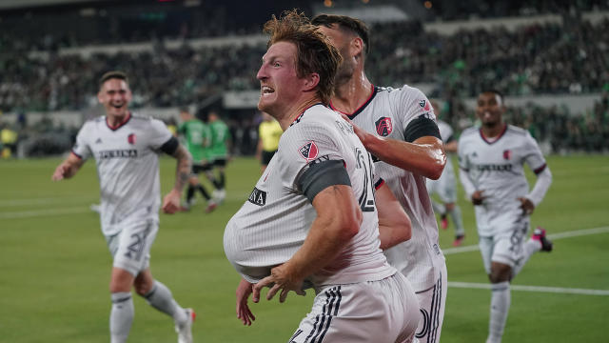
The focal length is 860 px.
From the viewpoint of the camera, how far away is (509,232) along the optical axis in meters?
8.80

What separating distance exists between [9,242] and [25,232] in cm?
143

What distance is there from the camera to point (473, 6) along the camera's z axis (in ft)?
187

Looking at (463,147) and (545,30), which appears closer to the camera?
(463,147)

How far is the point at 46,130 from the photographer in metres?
56.2

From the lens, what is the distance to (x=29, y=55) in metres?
72.0

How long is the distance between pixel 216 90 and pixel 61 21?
2534 cm

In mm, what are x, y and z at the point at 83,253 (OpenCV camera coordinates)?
(-3774, 1404, 14633)

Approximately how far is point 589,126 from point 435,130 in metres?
38.8

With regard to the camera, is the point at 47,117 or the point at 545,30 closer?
the point at 545,30

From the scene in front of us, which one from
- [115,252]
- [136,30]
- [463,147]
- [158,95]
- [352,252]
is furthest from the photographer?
[136,30]

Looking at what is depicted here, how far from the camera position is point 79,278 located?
12.2 metres

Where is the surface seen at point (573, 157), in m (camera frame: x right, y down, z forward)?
(12.53, -0.64, 39.97)

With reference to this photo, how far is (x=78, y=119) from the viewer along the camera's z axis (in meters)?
59.4

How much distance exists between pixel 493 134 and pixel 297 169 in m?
6.48

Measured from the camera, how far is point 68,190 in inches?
1118

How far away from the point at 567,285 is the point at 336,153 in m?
8.60

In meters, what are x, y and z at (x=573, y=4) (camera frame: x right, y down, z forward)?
(16.69, -10.37, 53.25)

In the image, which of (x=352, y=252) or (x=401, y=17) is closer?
(x=352, y=252)

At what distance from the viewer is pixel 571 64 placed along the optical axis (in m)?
45.7

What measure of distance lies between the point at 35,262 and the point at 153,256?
1.87 metres

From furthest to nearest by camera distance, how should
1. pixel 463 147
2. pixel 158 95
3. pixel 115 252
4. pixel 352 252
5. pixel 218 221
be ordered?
pixel 158 95 > pixel 218 221 > pixel 463 147 > pixel 115 252 > pixel 352 252

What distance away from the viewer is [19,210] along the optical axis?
22000 millimetres
